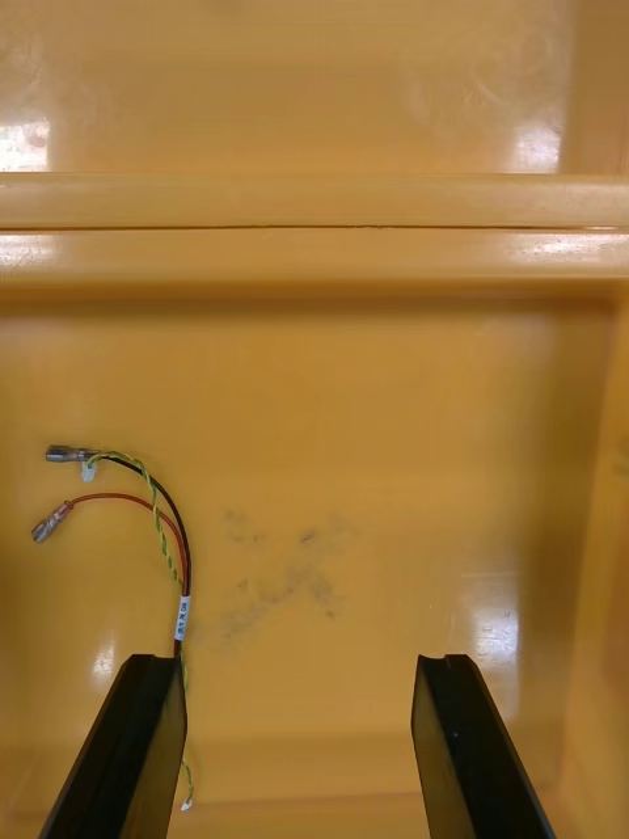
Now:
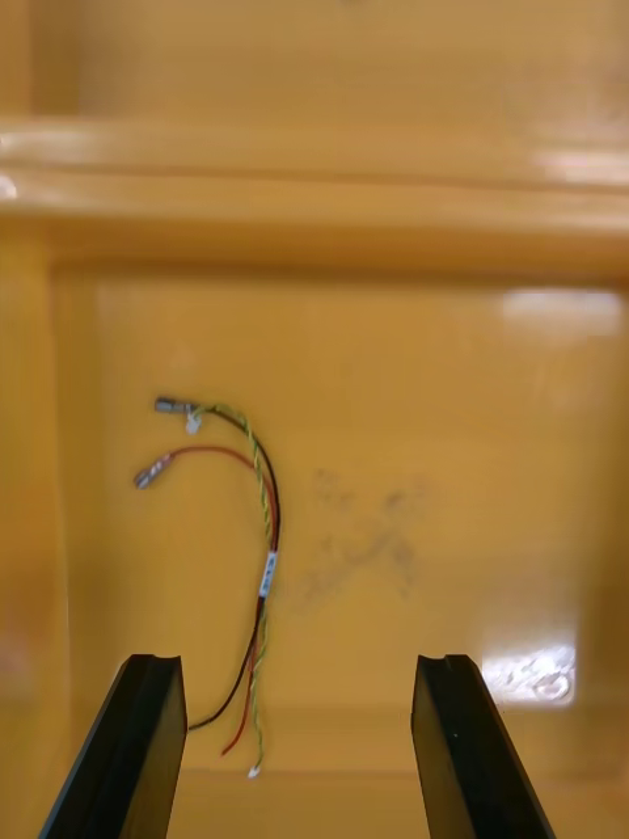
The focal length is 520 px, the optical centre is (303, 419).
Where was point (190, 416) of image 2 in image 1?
[84, 464]
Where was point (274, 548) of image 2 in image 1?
[186, 592]
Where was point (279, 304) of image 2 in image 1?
[169, 340]
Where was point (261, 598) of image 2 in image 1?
[177, 641]
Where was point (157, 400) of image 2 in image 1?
[49, 450]
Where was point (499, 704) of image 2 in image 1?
hidden
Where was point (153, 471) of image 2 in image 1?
[52, 522]
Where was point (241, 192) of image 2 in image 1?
[78, 247]
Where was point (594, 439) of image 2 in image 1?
[516, 463]
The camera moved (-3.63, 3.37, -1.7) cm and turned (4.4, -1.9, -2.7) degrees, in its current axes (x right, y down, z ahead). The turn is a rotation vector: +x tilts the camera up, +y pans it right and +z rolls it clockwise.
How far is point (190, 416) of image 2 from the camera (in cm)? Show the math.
Same point in image 1: (84, 464)
Lens distortion: small
Without the rotation = (84, 464) rotated by (-4.4, 1.9, 2.7) degrees = (99, 494)
Shift in x = 99 - 190 = -91 px
Pixels from centre = 99 - 303 = -204 px
Depth = (focal length × move right - pixels from centre × move ahead) / shift = (520 × (-3.63) - (-204) × (-1.7)) / (-91) = (-1887.6 - 346.8) / (-91) = -2234.4 / (-91) = 24.6 cm
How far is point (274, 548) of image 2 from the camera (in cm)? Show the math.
Same point in image 1: (186, 592)
Lens distortion: small
Without the rotation = (186, 592) rotated by (-4.4, 1.9, 2.7) degrees = (192, 631)
Shift in y = 631 - 548 = 83 px
Pixels from centre = 631 - 419 = 212 px
Depth = (focal length × move down - pixels from centre × move ahead) / shift = (520 × 3.37 - 212 × (-1.7)) / 83 = (1752.4 - (-360.4)) / 83 = 2112.8 / 83 = 25.5 cm
